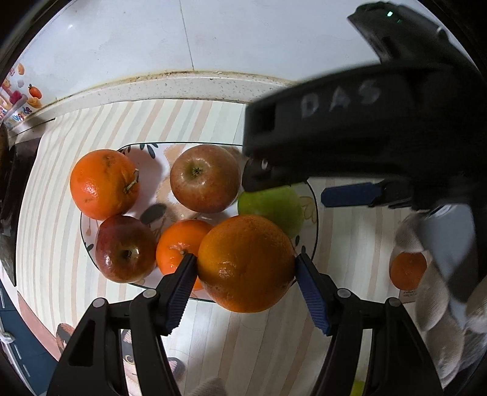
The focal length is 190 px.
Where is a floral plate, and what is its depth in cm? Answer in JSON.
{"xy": [315, 213], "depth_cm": 16.8}
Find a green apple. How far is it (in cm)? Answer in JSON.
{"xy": [274, 210], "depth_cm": 14.3}
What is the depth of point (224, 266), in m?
0.091
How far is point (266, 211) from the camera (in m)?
0.144
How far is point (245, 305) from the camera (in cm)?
9.3
